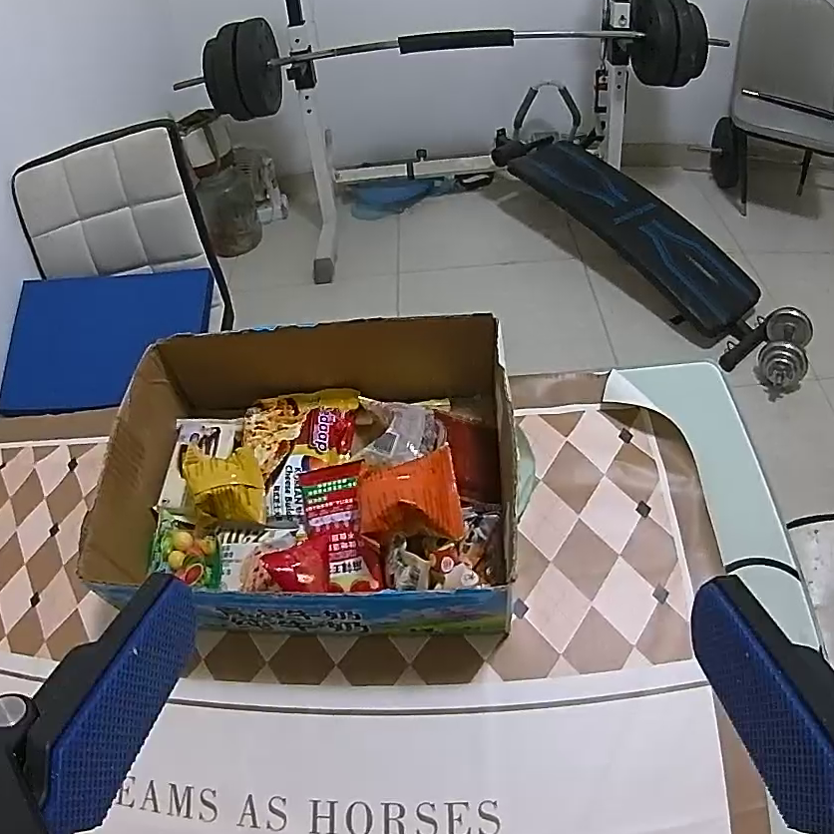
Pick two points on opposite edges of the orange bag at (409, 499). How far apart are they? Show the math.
Physical size: about 7.5 cm
Endpoints: (360, 508), (457, 492)
Size in pixels = sqrt((457 - 360)^2 + (508 - 492)^2) = 98 px
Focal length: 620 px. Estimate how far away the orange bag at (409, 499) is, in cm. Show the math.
Distance = focal length * physical size / size in pixels = 620 * 7.5 / 98 = 47.4 cm
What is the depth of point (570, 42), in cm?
182.4
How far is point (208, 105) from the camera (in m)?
1.830
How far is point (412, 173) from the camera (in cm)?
214.3
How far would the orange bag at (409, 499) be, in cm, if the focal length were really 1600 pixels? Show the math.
Distance = focal length * physical size / size in pixels = 1600 * 7.5 / 98 = 122.4 cm
